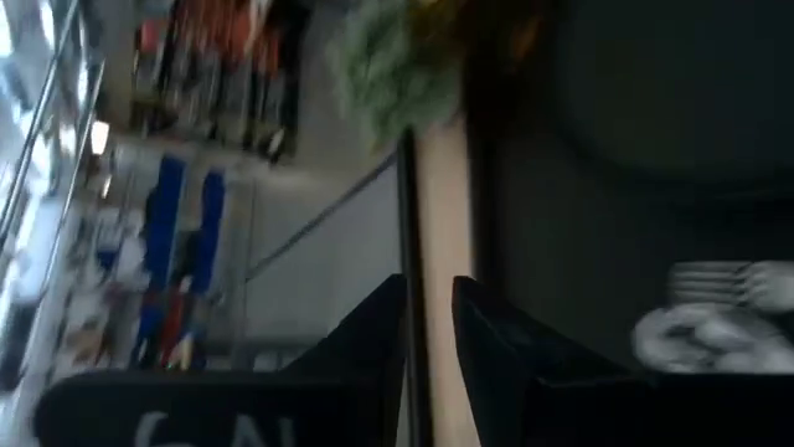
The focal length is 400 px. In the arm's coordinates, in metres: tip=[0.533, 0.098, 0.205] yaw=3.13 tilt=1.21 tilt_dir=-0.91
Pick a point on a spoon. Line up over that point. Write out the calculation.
Spoon: at (689, 342)
Where the gripper would land: (757, 357)
Gap right in the picture ~ -0.025 m
Gap up in the picture ~ 0.012 m
Picture right, in the arm's axes = (cos(yaw), sin(yaw)) = (cos(3.13), sin(3.13)) = (-1.000, 0.012)
Picture up, in the arm's axes = (-sin(yaw), cos(yaw)) = (-0.012, -1.000)
Move = gap right * picture right + gap up * picture up = -0.025 * (-1.000, 0.012) + 0.012 * (-0.012, -1.000) = (0.025, -0.012) m
New position = tip + move = (0.533, 0.098) + (0.025, -0.012) = (0.558, 0.086) m
Distance to move = sqrt(0.025**2 + (-0.012)**2) = 0.028 m
Lined up already (within 0.02 m)? 0.028 >= 0.02, so no
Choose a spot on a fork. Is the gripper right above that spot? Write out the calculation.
Fork: at (732, 284)
Where the gripper would land: (757, 357)
Gap right in the picture ~ 0.001 m
Gap up in the picture ~ 0.039 m
Picture right, in the arm's axes = (cos(yaw), sin(yaw)) = (cos(3.13), sin(3.13)) = (-1.000, 0.012)
Picture up, in the arm's axes = (-sin(yaw), cos(yaw)) = (-0.012, -1.000)
Move = gap right * picture right + gap up * picture up = 0.001 * (-1.000, 0.012) + 0.039 * (-0.012, -1.000) = (-0.001, -0.039) m
New position = tip + move = (0.533, 0.098) + (-0.001, -0.039) = (0.532, 0.059) m
Distance to move = sqrt((-0.001)**2 + (-0.039)**2) = 0.039 m
Lined up (within 0.02 m)? 0.039 >= 0.02, so no
